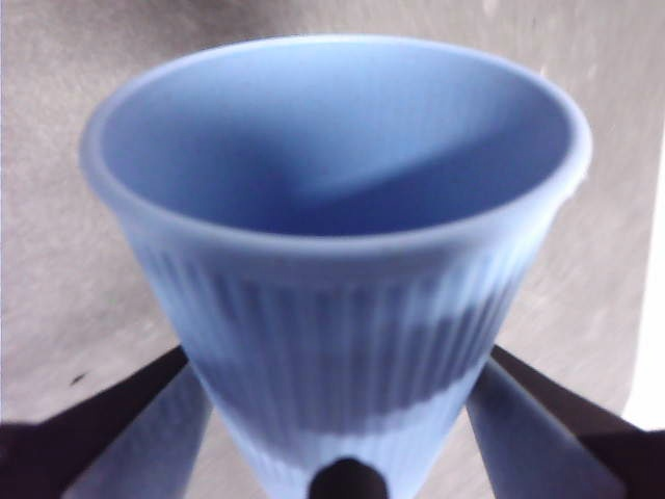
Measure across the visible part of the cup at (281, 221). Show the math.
True size ≈ 7.4 cm
Endpoints: (90, 121), (494, 334)
Apparent size = √((494 - 90)² + (334 - 121)²) = 457 px
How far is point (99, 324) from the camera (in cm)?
20.2
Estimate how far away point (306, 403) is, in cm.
7.6
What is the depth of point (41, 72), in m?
0.167
